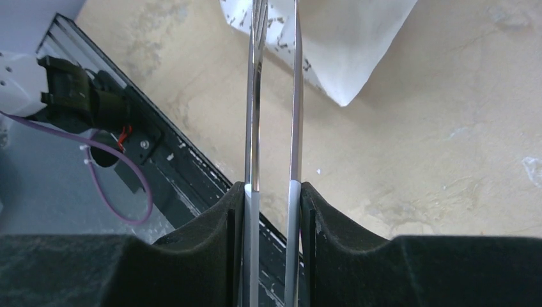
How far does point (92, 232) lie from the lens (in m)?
0.493

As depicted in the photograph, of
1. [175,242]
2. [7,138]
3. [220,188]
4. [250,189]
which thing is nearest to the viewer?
[175,242]

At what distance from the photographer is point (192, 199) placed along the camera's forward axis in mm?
421

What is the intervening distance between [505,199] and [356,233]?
30.1cm

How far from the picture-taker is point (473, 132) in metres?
0.299

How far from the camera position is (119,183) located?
476mm

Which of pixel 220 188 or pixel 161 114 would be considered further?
pixel 161 114

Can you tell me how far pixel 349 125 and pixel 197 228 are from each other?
29.6 cm

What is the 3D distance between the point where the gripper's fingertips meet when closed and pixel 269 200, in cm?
23.7

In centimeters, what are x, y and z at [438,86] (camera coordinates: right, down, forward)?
(18.7, -8.1, 31.4)

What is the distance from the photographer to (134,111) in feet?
1.536

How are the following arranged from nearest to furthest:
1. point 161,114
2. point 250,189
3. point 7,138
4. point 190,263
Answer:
point 190,263 < point 250,189 < point 161,114 < point 7,138

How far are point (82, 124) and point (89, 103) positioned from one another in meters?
0.031

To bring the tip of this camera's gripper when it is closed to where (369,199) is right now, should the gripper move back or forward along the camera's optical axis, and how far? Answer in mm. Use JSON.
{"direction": "forward", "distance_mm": 185}

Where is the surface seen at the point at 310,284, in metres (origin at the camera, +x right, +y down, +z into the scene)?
(0.012, 0.044, 0.095)

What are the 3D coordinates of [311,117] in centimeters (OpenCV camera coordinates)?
(4.7, -5.3, 36.7)

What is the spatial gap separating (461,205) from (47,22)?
0.794 metres

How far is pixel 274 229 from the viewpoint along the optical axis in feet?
1.233

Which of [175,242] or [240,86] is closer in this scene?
[175,242]

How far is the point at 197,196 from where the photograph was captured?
42.1cm

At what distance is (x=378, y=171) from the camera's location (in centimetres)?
33.3

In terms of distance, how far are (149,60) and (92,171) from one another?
22.5 centimetres

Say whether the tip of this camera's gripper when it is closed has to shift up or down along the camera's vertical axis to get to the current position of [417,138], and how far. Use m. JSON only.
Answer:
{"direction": "up", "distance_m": 0.038}

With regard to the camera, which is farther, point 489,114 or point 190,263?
point 489,114

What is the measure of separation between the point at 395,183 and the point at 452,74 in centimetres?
13.9

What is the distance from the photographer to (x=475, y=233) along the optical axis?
29.4 cm

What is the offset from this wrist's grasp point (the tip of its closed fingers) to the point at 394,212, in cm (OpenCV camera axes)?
(14.1, 4.9, 17.4)
